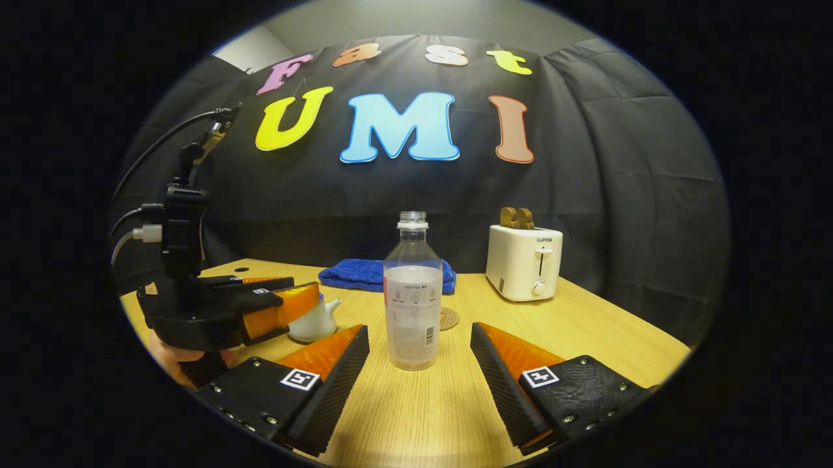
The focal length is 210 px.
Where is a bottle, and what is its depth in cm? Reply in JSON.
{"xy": [412, 292], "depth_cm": 17.6}
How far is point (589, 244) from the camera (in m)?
0.571
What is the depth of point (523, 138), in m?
0.577
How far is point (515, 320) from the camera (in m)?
0.304
